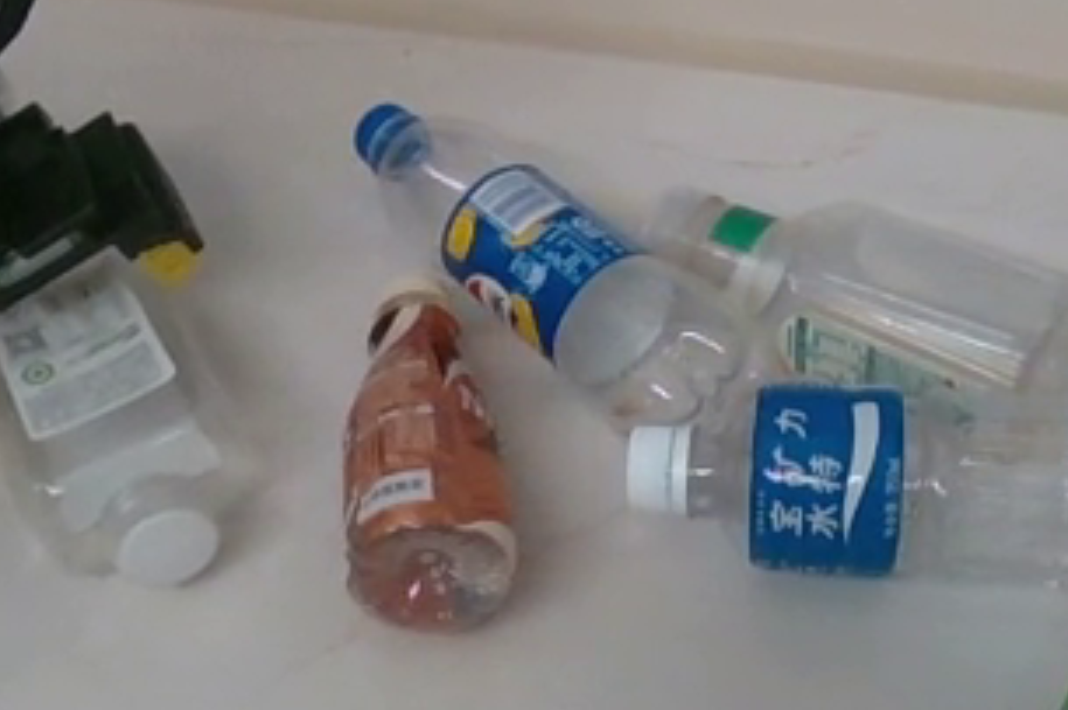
Would 'it's to the right of the blue-labelled bottle located at column 866, row 484' be a correct hint for locating the blue Pocari Sweat bottle located at column 625, row 327 in this photo?
no
If the aim is to nudge the blue-labelled bottle located at column 866, row 484 so it ends up nearer the blue Pocari Sweat bottle located at column 625, row 327, should the gripper contact the blue-labelled bottle located at column 866, row 484 on its right or left side from the camera's perspective?
right
Reading the image from its top edge downward, does the blue Pocari Sweat bottle located at column 625, row 327 come after the blue-labelled bottle located at column 866, row 484?
no
